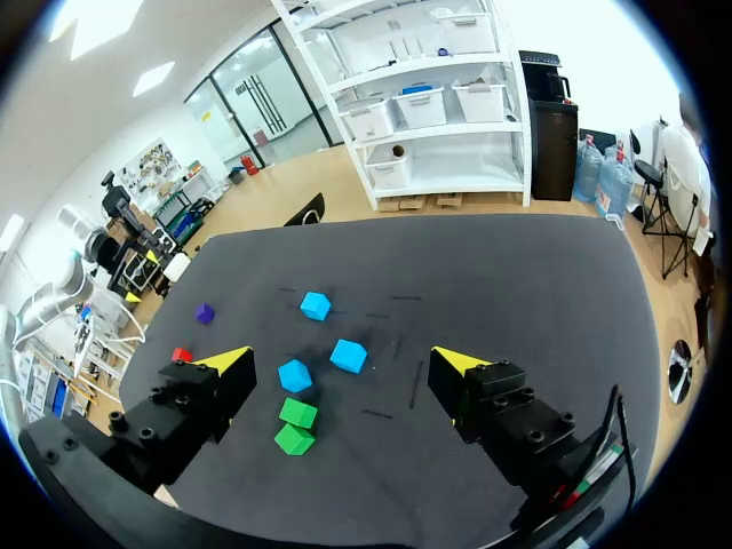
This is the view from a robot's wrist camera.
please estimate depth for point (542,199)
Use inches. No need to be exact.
Looks like 49 in.
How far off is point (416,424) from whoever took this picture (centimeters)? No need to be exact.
The camera is 21 cm from point (416,424).
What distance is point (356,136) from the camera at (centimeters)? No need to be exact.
Looks like 135 cm.
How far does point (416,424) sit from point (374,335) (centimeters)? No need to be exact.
About 13 cm, straight-line.
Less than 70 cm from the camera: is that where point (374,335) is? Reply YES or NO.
YES
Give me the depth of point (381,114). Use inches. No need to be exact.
The depth is 46 in.
